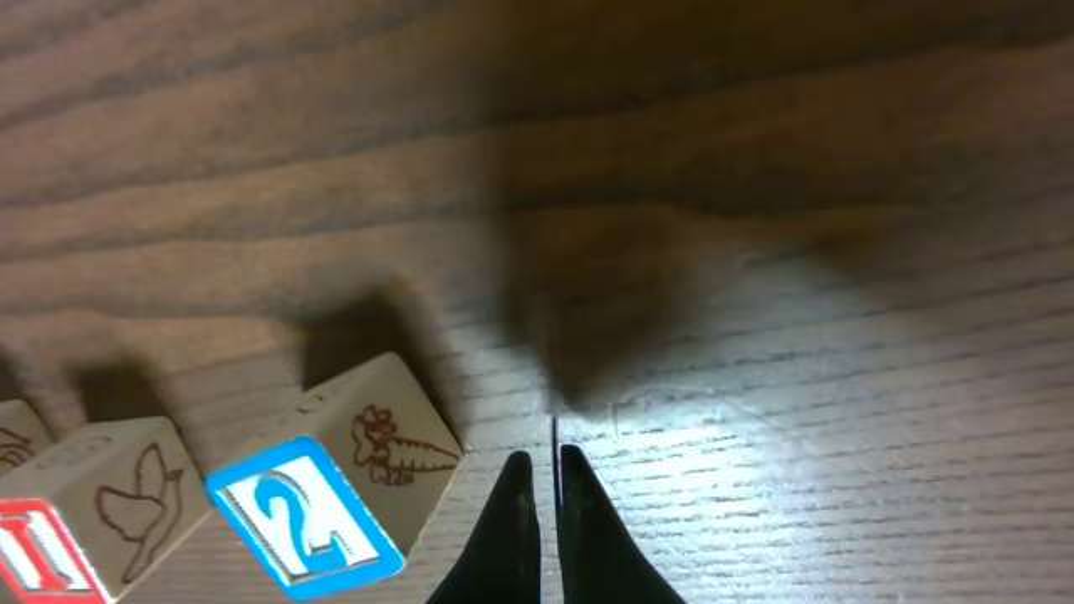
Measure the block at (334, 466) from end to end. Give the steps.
True size ≈ 3.6 cm
Edge pixels: (289, 406), (405, 561)
Apparent size = √((405 − 289)² + (561 − 406)²) = 194 px
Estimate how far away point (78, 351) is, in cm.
13.5
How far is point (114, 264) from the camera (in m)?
0.123
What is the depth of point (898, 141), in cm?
7.9
